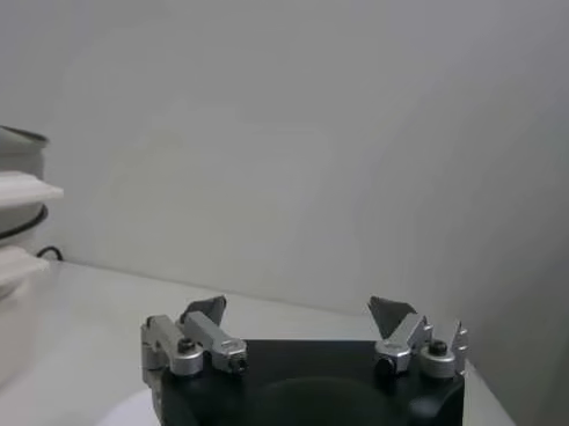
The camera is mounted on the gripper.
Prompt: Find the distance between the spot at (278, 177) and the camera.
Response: approximately 57.1cm

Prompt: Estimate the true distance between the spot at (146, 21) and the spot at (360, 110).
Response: approximately 34.6cm

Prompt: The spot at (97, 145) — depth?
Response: approximately 60.6cm

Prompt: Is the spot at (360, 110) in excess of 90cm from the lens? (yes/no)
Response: no

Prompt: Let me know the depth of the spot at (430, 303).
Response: approximately 58.4cm

